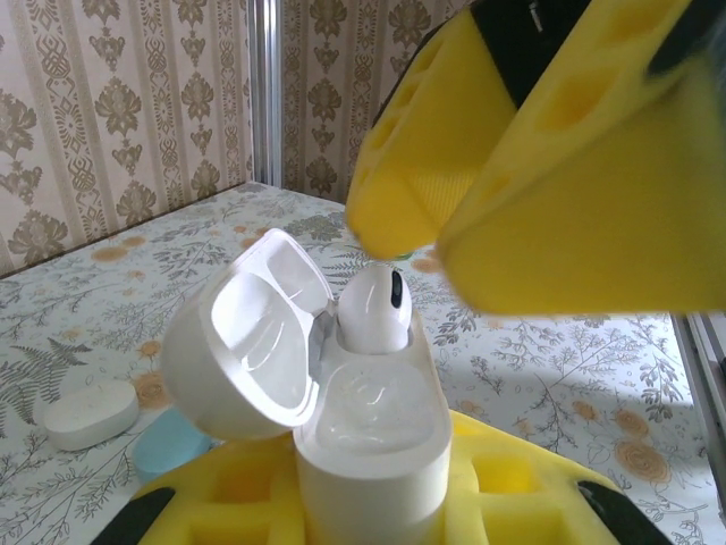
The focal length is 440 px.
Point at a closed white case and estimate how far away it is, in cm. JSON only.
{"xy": [89, 411], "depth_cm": 31.2}
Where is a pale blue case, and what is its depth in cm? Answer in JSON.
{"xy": [165, 443], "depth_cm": 29.7}
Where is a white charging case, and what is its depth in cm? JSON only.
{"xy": [369, 443], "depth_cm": 5.6}
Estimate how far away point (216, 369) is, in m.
0.050
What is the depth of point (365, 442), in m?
0.056
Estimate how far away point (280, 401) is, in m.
0.059
